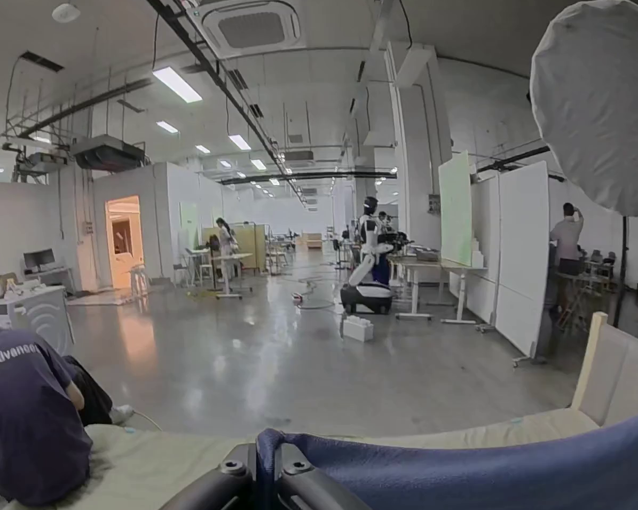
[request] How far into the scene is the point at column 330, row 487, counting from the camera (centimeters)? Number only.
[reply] 6.5
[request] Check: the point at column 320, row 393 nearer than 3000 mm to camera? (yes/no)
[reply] yes
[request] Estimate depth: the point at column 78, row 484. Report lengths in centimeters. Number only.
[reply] 47.2
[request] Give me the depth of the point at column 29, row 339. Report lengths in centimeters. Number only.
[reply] 60.4
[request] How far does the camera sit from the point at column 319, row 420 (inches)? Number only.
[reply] 66.3
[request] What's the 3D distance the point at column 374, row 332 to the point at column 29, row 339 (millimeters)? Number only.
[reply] 3137
